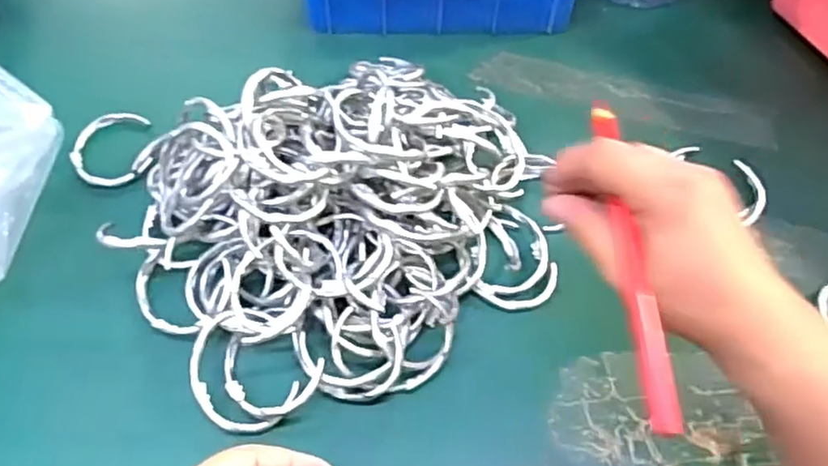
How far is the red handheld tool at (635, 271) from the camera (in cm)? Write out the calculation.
Edges: (596, 103), (668, 436)
True span across the line of sight ≈ 15.2 cm
Apparent span = √((668 - 596)² + (436 - 103)²) = 341 px
Focal length ≈ 630 px
Distance = focal length · true span / apparent span = 630 · 15.2 / 341 = 28.1 cm
